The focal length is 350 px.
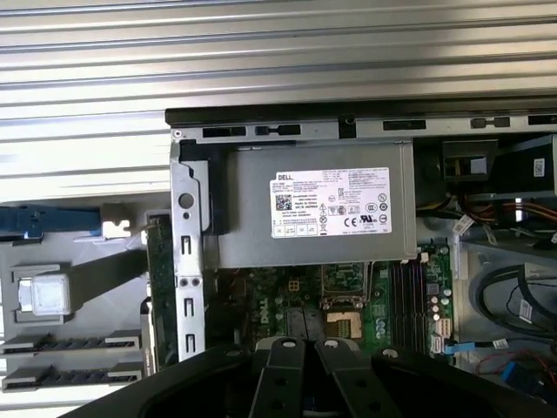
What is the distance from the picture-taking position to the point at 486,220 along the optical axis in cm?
33.7

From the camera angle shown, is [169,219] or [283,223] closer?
[283,223]

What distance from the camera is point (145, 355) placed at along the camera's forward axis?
0.991ft

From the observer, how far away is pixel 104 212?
340 mm

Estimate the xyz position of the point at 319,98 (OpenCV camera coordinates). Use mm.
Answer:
(44, -124, 374)

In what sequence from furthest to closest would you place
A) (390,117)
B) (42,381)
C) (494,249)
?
(42,381), (494,249), (390,117)

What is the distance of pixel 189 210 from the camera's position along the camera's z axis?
0.207m

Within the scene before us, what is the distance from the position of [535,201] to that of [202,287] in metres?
0.354

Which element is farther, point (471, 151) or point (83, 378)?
point (83, 378)

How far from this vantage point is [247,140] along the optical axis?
0.697ft

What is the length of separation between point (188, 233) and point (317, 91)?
0.790 feet

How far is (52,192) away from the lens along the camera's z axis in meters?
0.379

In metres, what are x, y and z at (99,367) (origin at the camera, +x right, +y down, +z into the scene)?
(-0.196, 0.169, 0.373)

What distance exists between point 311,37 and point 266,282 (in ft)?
0.886

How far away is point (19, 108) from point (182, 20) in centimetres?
20.6

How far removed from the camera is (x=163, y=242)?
12.79 inches

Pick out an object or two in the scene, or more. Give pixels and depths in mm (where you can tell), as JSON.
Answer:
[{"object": "grey plastic holder", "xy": [31, 319]}, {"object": "perforated case wall", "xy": [187, 262], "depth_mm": 208}, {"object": "thin green ram", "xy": [158, 279], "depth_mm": 312}]

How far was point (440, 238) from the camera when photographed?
37.5cm
